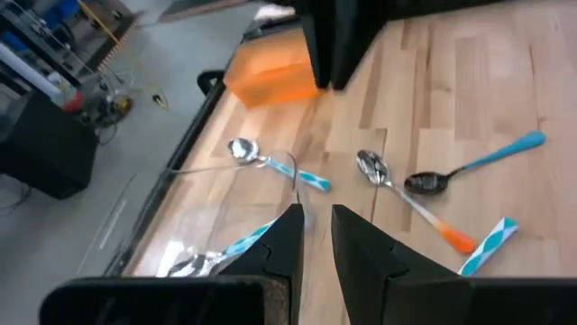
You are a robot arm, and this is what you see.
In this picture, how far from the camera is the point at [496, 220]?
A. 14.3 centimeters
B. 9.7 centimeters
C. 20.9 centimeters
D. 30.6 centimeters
D.
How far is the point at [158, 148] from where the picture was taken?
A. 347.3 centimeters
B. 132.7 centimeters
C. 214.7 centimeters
C.
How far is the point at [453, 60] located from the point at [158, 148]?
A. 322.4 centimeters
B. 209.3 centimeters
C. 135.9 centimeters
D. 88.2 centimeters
B.
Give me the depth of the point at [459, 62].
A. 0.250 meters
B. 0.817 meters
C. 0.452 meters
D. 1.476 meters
C.
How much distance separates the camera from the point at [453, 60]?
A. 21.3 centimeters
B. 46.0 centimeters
B.
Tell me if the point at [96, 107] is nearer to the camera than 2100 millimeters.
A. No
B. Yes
A.
